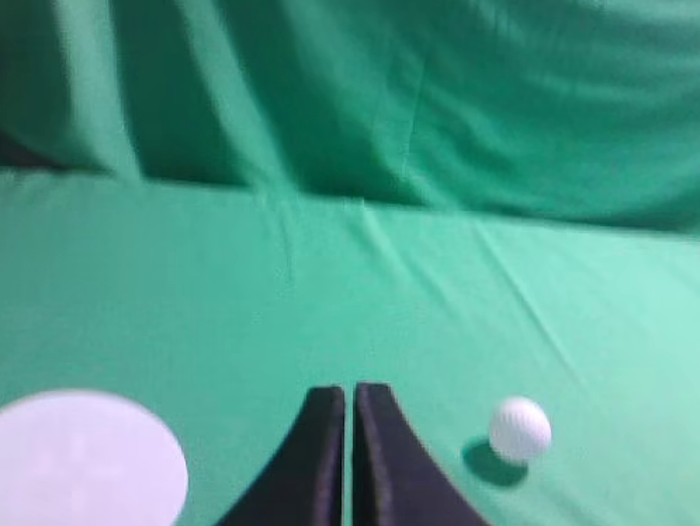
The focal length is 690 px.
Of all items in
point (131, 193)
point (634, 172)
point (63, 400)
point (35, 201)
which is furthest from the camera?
point (634, 172)

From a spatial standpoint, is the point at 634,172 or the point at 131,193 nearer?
the point at 131,193

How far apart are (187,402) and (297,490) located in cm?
38.9

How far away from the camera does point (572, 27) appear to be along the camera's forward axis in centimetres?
74.1

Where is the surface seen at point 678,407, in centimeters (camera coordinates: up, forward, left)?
(-11.4, 55.8, -26.1)

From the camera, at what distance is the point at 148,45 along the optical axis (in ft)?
2.229

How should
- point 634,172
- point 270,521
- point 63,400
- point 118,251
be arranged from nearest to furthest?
point 270,521
point 63,400
point 118,251
point 634,172

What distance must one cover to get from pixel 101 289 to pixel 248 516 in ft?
1.655

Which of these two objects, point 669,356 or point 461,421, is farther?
point 669,356

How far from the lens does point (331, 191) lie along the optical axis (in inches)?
31.89

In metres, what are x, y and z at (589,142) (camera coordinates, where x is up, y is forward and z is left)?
(0.144, 0.834, -0.287)

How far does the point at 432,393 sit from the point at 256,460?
14.9 cm

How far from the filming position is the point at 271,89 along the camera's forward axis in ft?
2.400

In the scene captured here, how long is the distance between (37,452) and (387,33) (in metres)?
0.521

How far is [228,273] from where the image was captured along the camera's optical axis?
60.2 centimetres

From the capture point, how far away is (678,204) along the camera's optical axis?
0.904 m

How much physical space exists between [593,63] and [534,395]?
0.420m

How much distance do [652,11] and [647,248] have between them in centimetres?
26.9

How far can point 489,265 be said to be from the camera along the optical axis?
0.718 metres

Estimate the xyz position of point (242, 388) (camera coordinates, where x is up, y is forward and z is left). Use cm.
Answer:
(-8.7, 47.6, 7.4)

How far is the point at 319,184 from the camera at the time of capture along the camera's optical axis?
2.636ft

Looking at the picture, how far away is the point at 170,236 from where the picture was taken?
0.638m

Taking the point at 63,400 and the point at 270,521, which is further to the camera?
the point at 63,400
